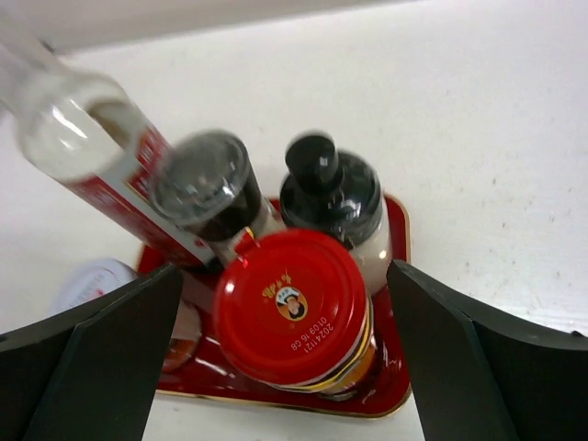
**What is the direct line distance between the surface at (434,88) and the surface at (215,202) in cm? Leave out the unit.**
28.1

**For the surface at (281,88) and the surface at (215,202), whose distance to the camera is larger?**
surface at (281,88)

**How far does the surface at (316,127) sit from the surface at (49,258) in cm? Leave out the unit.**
32.2

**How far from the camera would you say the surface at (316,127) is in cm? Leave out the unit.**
37.9

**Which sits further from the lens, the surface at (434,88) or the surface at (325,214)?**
surface at (434,88)

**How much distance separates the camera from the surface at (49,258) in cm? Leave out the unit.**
39.0

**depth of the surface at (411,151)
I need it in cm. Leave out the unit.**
33.4

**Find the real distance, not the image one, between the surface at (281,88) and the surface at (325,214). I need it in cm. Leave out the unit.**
28.1

